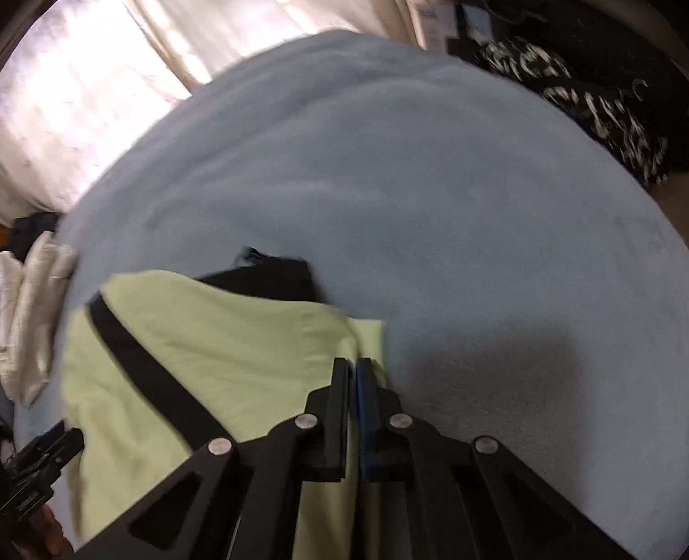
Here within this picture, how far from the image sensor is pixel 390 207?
0.488ft

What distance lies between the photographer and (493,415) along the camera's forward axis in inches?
3.32

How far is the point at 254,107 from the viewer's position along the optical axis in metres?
0.33

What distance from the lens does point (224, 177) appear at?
0.24 meters

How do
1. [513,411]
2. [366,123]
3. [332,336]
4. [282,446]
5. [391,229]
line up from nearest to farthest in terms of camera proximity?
[282,446], [513,411], [332,336], [391,229], [366,123]

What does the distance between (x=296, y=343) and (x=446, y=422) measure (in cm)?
7.0

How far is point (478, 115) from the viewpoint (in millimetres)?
171

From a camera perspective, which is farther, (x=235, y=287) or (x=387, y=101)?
(x=387, y=101)

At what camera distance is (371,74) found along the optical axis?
269 millimetres

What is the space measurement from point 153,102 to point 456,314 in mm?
1223

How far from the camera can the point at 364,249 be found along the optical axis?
14.1 cm

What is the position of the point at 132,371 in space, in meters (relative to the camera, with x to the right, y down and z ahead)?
(-0.115, 0.047, 0.111)

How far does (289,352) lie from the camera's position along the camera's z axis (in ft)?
0.38

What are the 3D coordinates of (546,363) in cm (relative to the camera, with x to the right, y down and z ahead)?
(8.1, 3.2, 8.6)

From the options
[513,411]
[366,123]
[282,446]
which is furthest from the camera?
[366,123]

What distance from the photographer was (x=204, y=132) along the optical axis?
1.151 ft

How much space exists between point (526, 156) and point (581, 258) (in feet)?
0.26

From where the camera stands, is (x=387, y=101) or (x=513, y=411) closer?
(x=513, y=411)

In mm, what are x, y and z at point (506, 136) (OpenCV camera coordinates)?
(113, -103, 152)

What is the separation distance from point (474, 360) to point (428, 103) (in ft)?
0.69

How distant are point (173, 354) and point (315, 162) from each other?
0.16m

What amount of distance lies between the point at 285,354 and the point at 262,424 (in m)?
0.03

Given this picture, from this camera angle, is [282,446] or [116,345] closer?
[282,446]
